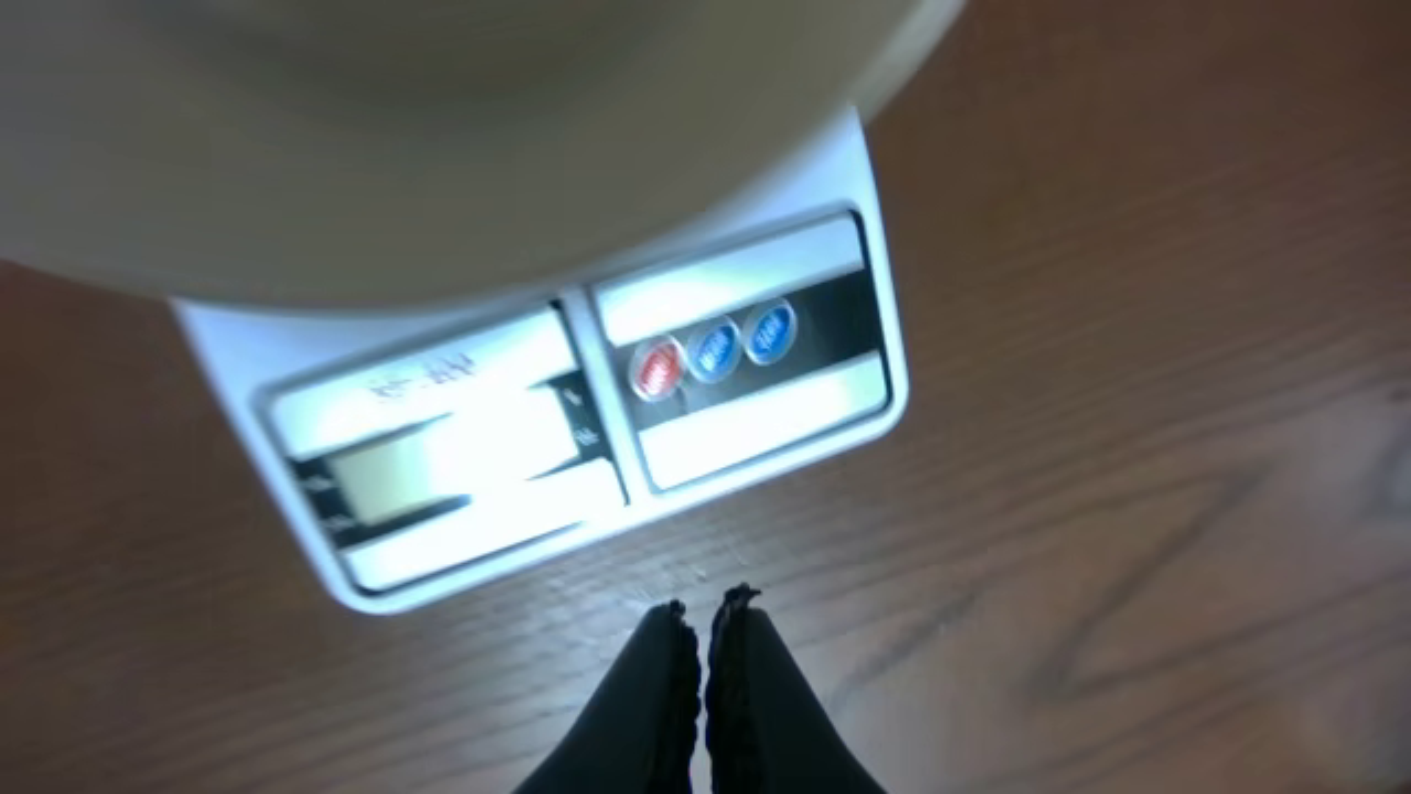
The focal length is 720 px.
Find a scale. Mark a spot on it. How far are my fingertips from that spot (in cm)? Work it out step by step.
Where the fingertips would meet: pixel (703, 652), depth ~ 9.5 cm
Scale: pixel (488, 431), depth ~ 16.2 cm
Ahead = object depth - fingertip depth = 16.2 - 9.5 = 6.7 cm
Right of the fingertips ~ -4.9 cm
Down from the fingertips ~ -2.6 cm
Distance = sqrt(ahead**2 + right**2 + down**2) = sqrt(6.7**2 + (-4.9)**2 + (-2.6)**2) = 8.7 cm
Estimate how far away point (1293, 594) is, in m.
0.25
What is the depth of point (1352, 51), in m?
0.21
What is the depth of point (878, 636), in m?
0.22
